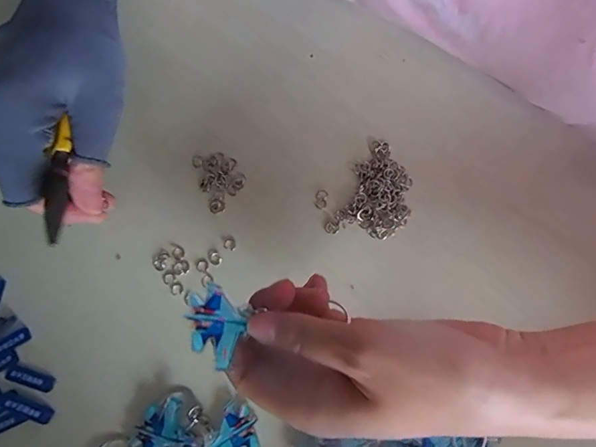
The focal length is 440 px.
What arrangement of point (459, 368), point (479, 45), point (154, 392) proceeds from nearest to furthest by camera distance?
point (459, 368) < point (479, 45) < point (154, 392)

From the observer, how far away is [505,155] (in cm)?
28.6

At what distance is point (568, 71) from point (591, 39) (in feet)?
0.060

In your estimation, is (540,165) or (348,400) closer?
(348,400)

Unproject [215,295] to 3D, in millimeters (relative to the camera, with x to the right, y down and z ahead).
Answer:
(-38, 34, 210)

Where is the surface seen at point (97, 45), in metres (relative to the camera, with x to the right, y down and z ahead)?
(-0.105, -0.094, 0.241)

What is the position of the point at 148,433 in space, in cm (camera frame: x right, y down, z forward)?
(-8.6, 12.1, 26.2)

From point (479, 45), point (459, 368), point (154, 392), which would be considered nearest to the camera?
point (459, 368)

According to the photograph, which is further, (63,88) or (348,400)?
(63,88)

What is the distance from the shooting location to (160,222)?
292 millimetres

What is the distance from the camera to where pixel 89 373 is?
0.280 m

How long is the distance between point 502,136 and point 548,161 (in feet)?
0.111

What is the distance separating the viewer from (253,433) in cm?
26.0

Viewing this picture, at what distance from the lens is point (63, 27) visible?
0.229m

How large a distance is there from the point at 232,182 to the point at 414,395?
0.594ft

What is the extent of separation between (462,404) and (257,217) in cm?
17.1

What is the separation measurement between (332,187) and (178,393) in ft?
0.515

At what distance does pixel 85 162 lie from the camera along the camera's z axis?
0.242 meters

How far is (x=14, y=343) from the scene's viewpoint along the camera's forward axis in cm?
28.5

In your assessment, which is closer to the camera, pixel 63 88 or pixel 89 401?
pixel 63 88

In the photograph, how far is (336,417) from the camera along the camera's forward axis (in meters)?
0.169

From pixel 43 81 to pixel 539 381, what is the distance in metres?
0.257

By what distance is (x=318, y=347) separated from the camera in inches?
7.03
